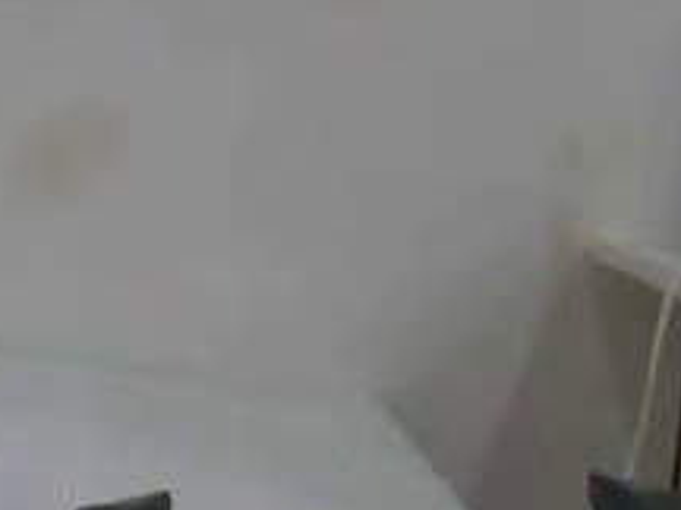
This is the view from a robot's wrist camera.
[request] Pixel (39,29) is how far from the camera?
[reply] 68.0 centimetres
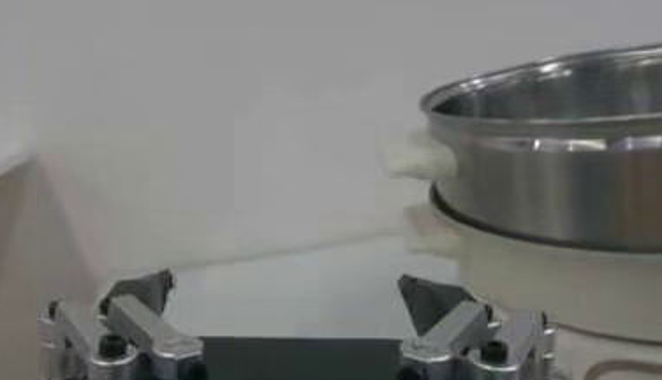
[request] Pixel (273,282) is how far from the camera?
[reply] 71.6 centimetres
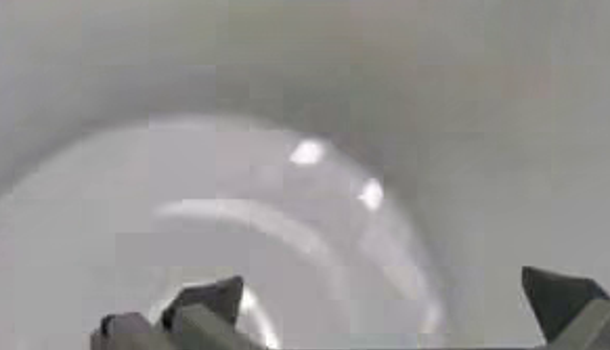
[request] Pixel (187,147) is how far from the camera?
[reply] 40.0 centimetres
